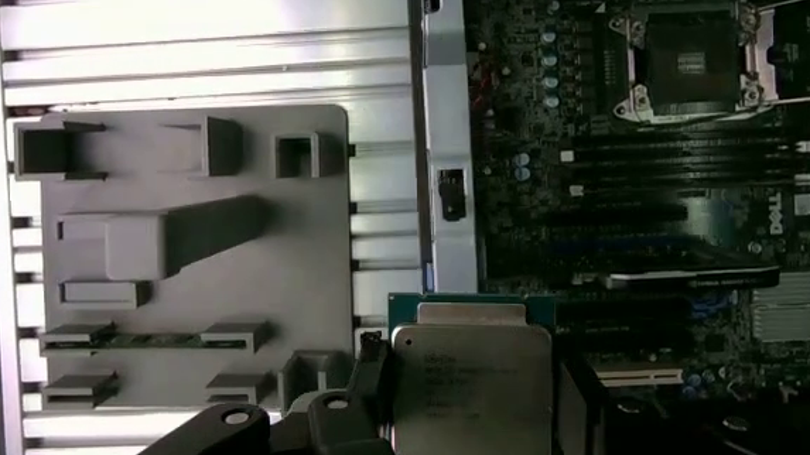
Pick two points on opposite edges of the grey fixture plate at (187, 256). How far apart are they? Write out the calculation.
True span ≈ 21.7 cm
Opposite edges: (44, 263), (349, 254)
Span in the image = √((349 - 44)² + (263 - 254)²) = 305 px
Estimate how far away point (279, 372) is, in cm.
34.9
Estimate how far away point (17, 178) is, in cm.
34.9
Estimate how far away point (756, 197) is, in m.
0.358
